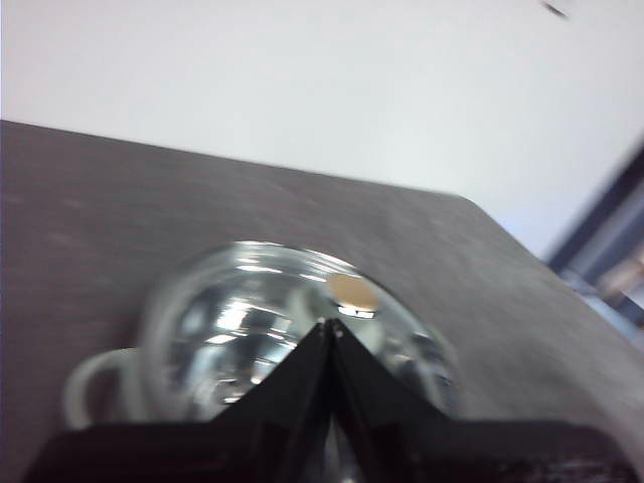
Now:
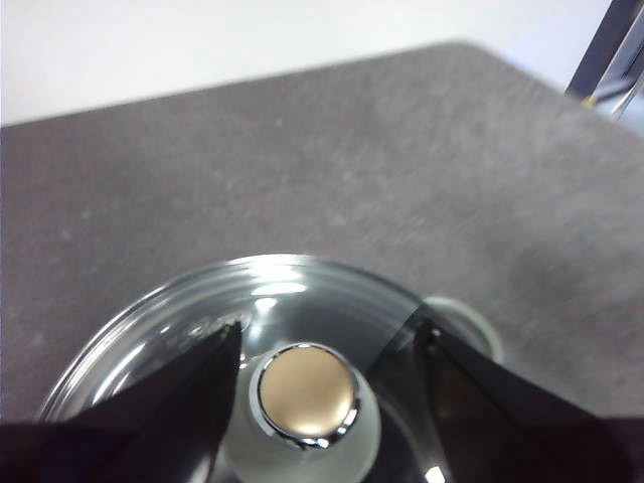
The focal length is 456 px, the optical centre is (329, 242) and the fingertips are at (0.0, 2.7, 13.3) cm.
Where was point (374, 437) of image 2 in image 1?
[381, 342]
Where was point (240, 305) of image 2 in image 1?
[291, 279]
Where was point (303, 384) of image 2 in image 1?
[351, 291]
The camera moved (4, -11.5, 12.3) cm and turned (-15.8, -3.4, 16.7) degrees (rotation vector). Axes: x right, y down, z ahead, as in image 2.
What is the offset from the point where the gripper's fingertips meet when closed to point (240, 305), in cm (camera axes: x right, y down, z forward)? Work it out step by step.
Match in image 1: (291, 279)
Lens distortion: small
With the camera's turn undone = (291, 279) rotated by (15.8, 3.4, -16.7) degrees = (312, 159)
Disparity in y = 159 − 305 = -146 px
Pixels from centre = 159 − 242 = -83 px
Depth = (focal length × move down − pixels from centre × move ahead) / disparity = (456 × (-11.5) − (-83) × 12.3) / (-146) = (-5244 − (-1020.9)) / (-146) = -4223.1 / (-146) = 28.9 cm
Right of the camera = (x − centre x) × depth / focal length = (240 − 329) × 28.9 / 456 = -5.6 cm
Down from the camera = (y − centre y) × depth / focal length = (305 − 242) × 28.9 / 456 = 4.0 cm
From the fingertips = (right, down, depth) − fingertips = (-5.6, 4.0, 28.9) − (0.0, 2.7, 13.3) = (-5.6, 1.3, 15.6) cm
Between the fingers? no
